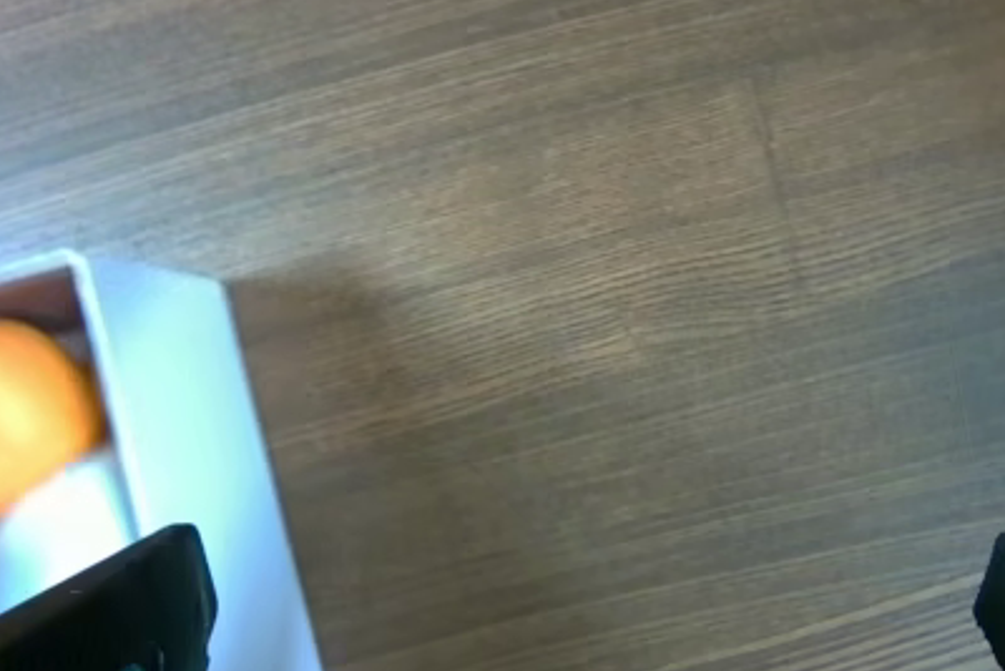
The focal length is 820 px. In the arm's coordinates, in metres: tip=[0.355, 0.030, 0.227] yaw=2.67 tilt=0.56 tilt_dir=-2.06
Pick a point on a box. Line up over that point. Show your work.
Box: at (167, 312)
Going straight down, the gripper lands at: (616, 435)
Error right in the picture ≈ -0.160 m
Error up in the picture ≈ 0.044 m
Picture right, in the arm's axes = (cos(yaw), sin(yaw)) = (cos(2.67), sin(2.67)) = (-0.891, 0.454)
Picture up, in the arm's axes = (-sin(yaw), cos(yaw)) = (-0.454, -0.891)
Move = error right × picture right + error up × picture up = -0.160 × (-0.891, 0.454) + 0.044 × (-0.454, -0.891) = (0.123, -0.112) m
New position = tip + move = (0.355, 0.030) + (0.123, -0.112) = (0.478, -0.082) m
Distance to move = √(0.123² + (-0.112)²) = 0.166 m
Lined up already (within 0.02 m)? 0.166 ≥ 0.02, so no
